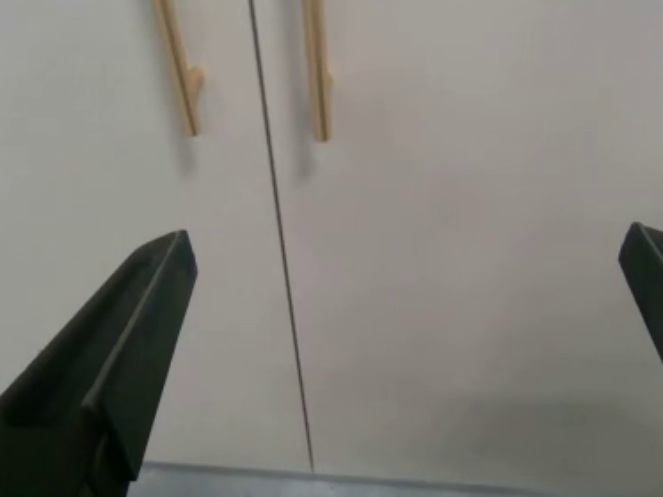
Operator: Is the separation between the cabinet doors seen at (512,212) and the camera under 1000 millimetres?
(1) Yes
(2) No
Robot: (1)
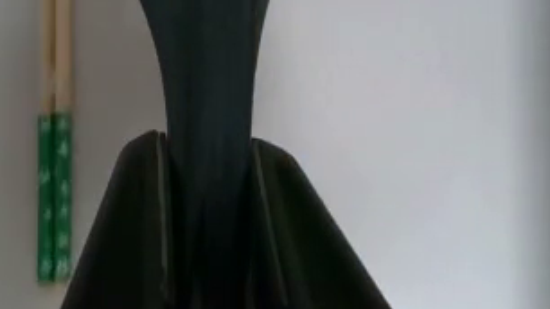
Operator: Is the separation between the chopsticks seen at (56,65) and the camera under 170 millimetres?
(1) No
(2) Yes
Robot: (1)
